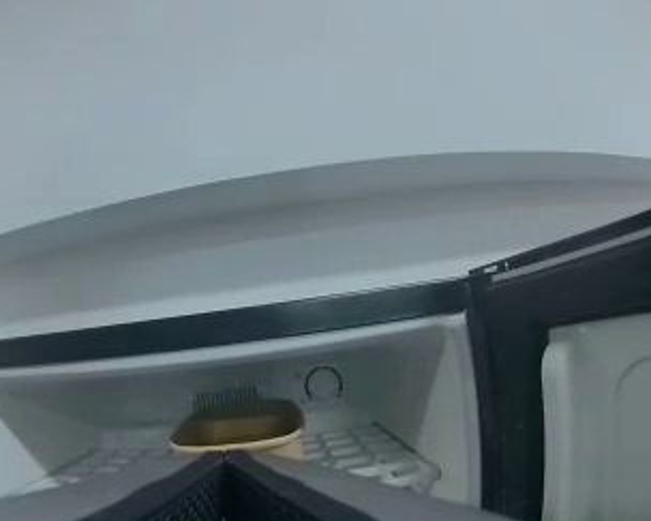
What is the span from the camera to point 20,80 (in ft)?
1.607

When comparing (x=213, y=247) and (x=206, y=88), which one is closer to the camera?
(x=206, y=88)

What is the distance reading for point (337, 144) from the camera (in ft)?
1.765

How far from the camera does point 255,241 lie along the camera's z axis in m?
0.644

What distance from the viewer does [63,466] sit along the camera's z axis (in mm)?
218

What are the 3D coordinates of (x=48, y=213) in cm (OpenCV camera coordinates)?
(-47.4, -9.9, 43.2)

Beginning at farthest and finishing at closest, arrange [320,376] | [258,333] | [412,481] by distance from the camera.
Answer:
[320,376] > [412,481] > [258,333]

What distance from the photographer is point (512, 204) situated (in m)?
0.760

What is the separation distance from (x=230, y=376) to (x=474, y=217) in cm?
62.8

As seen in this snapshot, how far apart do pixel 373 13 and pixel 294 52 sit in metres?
0.223

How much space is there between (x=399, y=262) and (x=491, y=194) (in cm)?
29.3

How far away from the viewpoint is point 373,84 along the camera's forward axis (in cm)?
58.4

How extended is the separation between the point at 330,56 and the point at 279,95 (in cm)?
14.1

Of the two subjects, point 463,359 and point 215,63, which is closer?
point 463,359

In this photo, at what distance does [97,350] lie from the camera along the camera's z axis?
165 mm

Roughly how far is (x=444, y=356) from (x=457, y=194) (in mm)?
604

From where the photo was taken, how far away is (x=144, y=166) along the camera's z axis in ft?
1.575

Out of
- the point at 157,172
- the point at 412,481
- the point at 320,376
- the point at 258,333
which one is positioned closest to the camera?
the point at 258,333

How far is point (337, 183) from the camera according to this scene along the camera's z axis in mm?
602

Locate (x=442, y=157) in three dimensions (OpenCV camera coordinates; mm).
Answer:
(209, -180, 580)

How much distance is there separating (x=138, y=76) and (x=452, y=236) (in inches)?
28.35

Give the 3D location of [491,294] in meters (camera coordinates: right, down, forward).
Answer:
(0.090, 0.017, 0.175)
